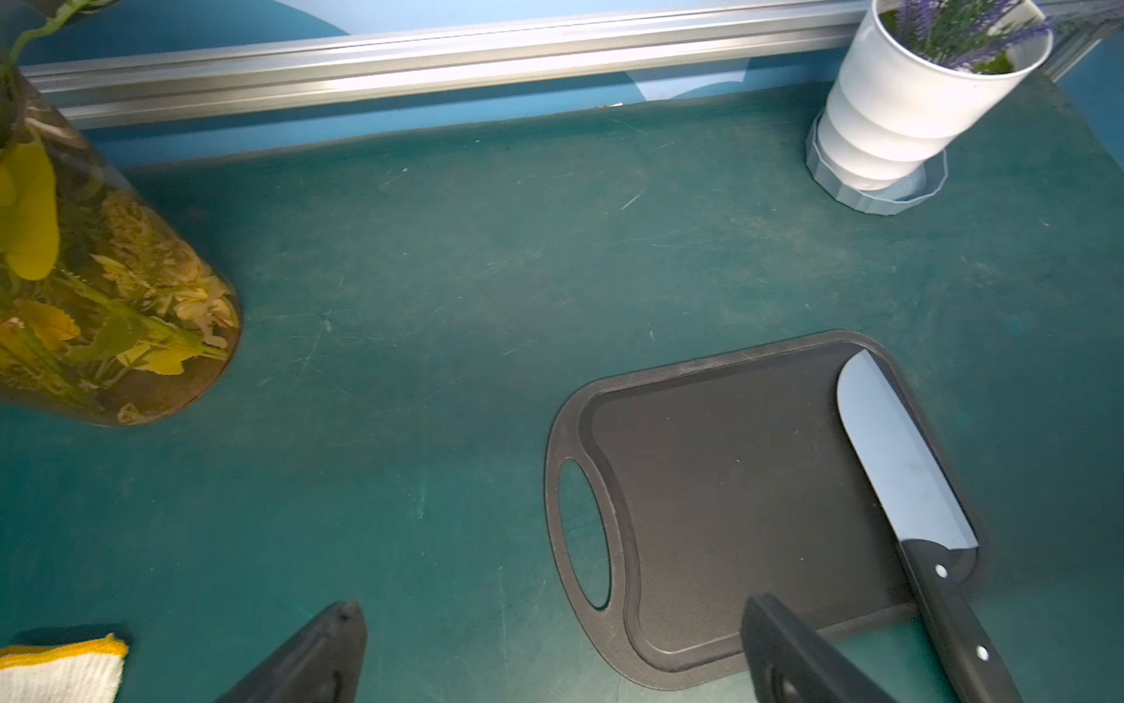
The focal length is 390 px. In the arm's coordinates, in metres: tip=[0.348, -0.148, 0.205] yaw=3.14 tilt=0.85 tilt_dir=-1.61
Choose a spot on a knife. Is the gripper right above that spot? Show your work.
Knife: at (895, 450)
Spot straight below the gripper: (542, 560)
Gap right in the image ≈ 0.268 m
Gap up in the image ≈ 0.070 m
Image right, in the arm's axes = (cos(yaw), sin(yaw)) = (cos(3.14), sin(3.14)) = (-1.000, 0.002)
Image up, in the arm's axes = (-sin(yaw), cos(yaw)) = (-0.002, -1.000)
Move = gap right · image right + gap up · image up = 0.268 · (-1.000, 0.002) + 0.070 · (-0.002, -1.000) = (-0.268, -0.069) m
Goal = tip + move = (0.348, -0.148) + (-0.268, -0.069) = (0.080, -0.217) m
Distance to move = √((-0.268)² + (-0.069)²) = 0.277 m
Lined up (within 0.02 m)? 0.277 ≥ 0.02, so no
